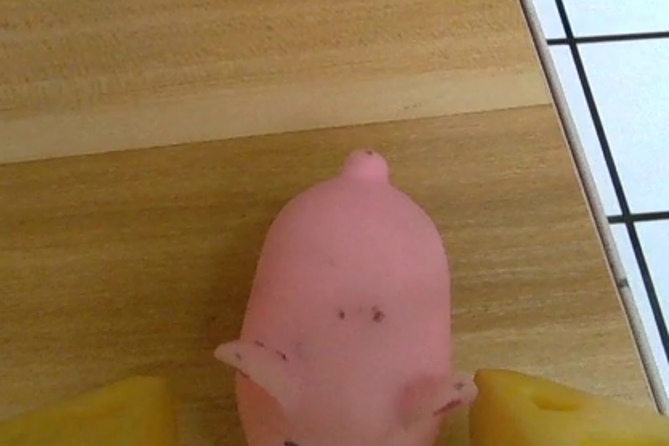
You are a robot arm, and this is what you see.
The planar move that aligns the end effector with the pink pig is 0.00 metres right and 0.02 metres up.
